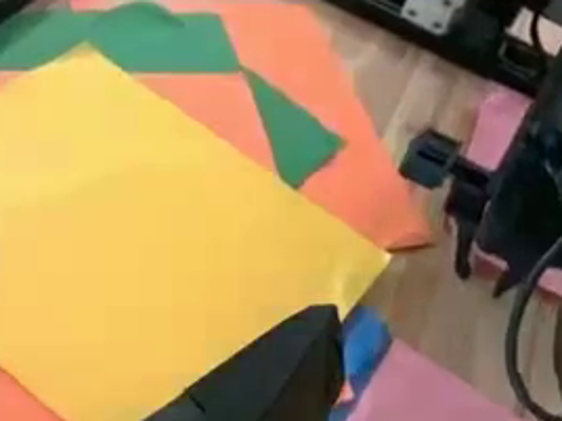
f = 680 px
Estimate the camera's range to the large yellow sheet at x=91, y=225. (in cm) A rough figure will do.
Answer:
About 49 cm
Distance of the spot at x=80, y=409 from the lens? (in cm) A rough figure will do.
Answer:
About 41 cm
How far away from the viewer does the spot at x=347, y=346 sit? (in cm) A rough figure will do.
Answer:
About 47 cm
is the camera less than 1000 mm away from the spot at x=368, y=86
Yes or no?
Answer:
Yes
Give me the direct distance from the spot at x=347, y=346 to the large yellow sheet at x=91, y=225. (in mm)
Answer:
About 196 mm
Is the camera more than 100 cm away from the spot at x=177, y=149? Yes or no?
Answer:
No
